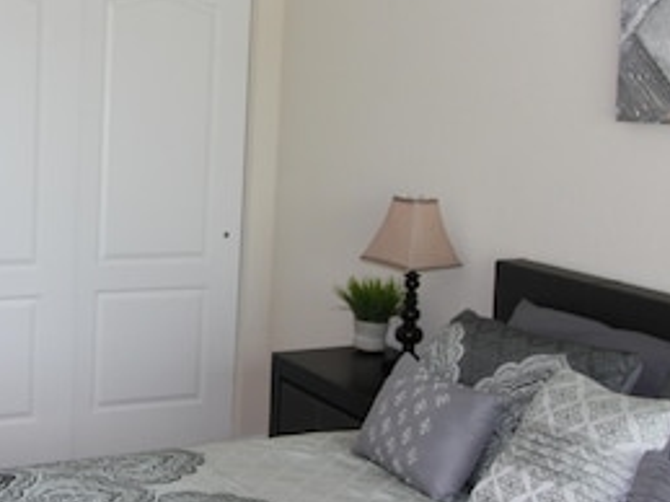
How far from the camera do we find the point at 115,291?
446 cm

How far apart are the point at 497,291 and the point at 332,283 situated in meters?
1.08

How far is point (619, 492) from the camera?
2.33 m

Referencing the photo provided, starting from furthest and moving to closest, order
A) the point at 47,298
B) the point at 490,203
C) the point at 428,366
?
the point at 47,298 > the point at 490,203 > the point at 428,366

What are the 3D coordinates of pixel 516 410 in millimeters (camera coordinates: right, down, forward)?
(423, 374, 2713)

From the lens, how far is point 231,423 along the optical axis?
15.9ft

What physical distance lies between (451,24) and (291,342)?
159cm

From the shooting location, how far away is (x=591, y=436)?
2.40 meters

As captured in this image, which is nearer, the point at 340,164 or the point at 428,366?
the point at 428,366

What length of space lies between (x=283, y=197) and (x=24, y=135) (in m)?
1.12

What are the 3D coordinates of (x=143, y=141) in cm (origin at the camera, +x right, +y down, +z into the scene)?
(-77, -44, 443)

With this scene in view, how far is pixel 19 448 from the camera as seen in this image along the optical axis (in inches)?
170

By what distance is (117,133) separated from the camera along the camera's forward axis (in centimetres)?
437

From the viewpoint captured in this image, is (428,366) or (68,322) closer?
(428,366)

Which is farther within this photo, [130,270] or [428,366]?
[130,270]

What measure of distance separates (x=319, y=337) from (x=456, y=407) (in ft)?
5.96

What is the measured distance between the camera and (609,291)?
10.0 feet

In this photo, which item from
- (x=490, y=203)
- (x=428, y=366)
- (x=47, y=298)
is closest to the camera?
(x=428, y=366)

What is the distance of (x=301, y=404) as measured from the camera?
377cm

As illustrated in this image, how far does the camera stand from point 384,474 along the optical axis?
281 centimetres

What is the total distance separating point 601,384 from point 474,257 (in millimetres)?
1085

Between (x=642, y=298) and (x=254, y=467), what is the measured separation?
109cm

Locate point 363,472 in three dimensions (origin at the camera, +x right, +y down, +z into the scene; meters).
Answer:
(0.07, 0.55, 2.82)
